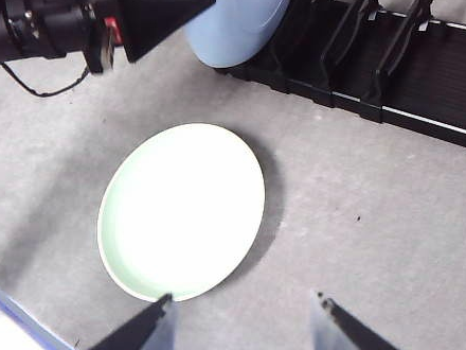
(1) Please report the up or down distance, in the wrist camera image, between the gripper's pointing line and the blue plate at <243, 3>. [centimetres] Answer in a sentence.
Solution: Looking through the wrist camera, the vertical separation between the gripper's forward line and the blue plate at <243, 3> is 9.1 centimeters up.
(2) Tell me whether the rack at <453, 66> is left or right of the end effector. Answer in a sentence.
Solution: Relative to my fingers, the rack is on my right.
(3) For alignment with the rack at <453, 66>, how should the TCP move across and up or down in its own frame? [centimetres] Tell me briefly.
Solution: The gripper should go 19.5 centimeters right and 3.7 centimeters up.
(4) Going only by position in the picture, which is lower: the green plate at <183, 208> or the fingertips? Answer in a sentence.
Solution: The fingertips are lower in the picture.
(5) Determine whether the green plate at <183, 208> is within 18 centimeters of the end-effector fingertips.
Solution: No
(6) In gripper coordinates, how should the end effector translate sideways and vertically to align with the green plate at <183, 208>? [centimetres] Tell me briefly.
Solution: You'd move 7.4 centimeters left and 11.6 centimeters down.
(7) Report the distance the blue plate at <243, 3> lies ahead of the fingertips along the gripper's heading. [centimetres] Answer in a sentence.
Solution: Measured along the approach axis, the fingertips are short of the blue plate at <243, 3> by 32.8 centimeters.
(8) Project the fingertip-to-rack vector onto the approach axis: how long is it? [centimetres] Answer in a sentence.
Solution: The approach-axis offset between the TCP and the rack is 36.3 centimeters.
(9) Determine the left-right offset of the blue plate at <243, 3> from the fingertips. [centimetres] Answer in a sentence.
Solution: Taken left-right from the claw, the blue plate at <243, 3> is located 0.6 centimeters left.
